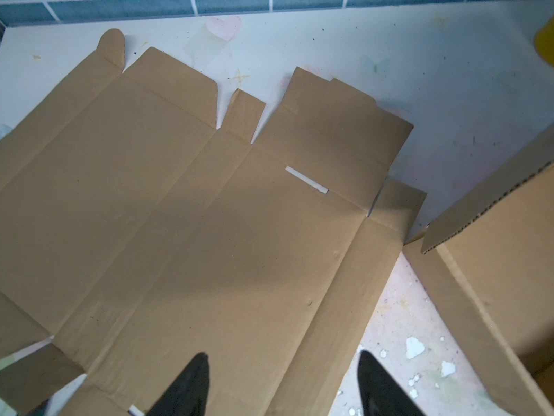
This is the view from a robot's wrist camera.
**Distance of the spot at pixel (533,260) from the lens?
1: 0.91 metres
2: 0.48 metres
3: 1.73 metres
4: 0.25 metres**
4

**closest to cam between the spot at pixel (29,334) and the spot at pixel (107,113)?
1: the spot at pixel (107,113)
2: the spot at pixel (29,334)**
2

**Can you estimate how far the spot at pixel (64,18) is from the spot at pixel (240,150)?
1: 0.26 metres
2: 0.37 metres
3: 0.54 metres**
2

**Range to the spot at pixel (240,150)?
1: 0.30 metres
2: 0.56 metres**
1

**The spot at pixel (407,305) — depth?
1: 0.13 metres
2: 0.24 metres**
2

